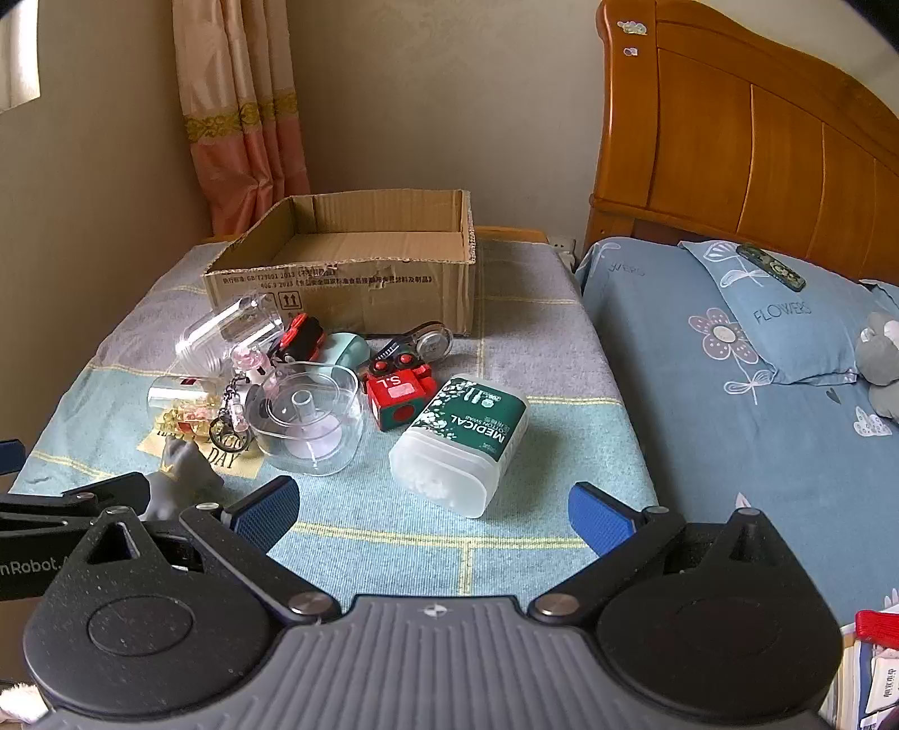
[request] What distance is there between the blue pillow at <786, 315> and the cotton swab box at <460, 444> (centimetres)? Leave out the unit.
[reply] 67
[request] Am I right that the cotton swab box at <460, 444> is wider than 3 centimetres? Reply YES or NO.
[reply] YES
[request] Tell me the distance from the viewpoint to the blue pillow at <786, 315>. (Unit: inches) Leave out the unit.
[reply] 21
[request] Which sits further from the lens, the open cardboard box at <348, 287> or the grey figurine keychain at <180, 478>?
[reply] open cardboard box
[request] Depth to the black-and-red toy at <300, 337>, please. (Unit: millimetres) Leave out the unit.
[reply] 319
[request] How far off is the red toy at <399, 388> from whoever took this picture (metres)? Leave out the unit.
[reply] 0.30
